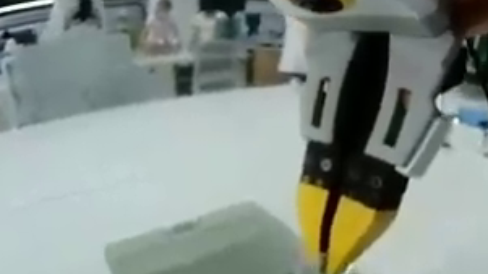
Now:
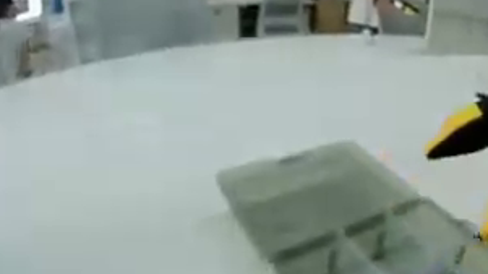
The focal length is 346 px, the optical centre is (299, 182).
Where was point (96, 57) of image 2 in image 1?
[33, 120]
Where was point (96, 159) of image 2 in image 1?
[8, 231]
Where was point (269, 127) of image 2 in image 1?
[178, 190]
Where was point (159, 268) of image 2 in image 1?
out of view
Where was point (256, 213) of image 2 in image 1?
out of view
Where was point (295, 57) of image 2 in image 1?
[219, 113]
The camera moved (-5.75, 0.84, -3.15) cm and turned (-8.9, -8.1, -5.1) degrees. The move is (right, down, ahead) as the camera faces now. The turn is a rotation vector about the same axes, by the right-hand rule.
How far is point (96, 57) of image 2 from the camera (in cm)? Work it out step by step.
In image 1: (33, 120)
Lens distortion: too large to triangulate
Estimated depth: about 97.3 cm
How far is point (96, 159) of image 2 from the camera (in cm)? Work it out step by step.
In image 1: (8, 231)
Lens distortion: too large to triangulate
Estimated depth: about 42.8 cm
